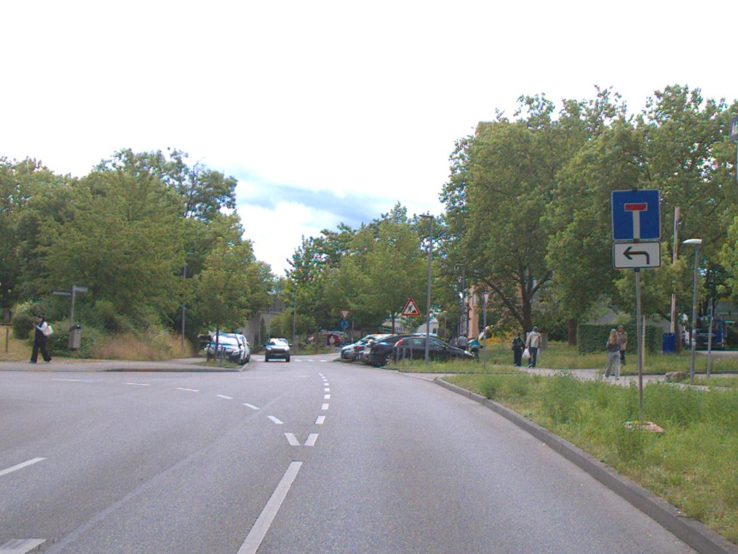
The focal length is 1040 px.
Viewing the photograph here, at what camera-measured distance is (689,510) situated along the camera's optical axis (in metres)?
7.80

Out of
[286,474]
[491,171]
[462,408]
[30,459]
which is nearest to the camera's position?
[286,474]

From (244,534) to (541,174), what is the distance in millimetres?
66655

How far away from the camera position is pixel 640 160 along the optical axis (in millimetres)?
51569

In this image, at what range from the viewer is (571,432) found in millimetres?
13288

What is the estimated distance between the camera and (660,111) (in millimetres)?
56845

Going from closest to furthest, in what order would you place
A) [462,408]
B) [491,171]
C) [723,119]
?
[462,408], [723,119], [491,171]

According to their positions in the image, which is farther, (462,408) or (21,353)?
(21,353)

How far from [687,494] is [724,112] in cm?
4703

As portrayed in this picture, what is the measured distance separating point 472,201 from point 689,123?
66.7 ft

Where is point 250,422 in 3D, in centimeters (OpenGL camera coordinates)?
(-178, -209, -1574)

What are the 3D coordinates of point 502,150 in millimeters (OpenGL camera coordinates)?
(8897, 8031, -69595)

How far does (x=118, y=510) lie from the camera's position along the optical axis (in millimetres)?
8313

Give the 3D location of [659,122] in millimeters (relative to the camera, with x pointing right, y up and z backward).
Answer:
(16370, 8287, -58505)

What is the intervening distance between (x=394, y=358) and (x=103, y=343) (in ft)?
46.2

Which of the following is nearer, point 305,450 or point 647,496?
point 647,496

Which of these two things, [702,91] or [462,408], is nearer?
[462,408]

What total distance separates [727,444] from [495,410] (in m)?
8.07

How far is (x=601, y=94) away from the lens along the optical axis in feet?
241

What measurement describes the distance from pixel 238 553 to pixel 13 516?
2.24m

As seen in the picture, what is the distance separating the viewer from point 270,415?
56.0 feet

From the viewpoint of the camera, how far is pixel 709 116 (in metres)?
53.1

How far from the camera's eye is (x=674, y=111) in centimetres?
5467
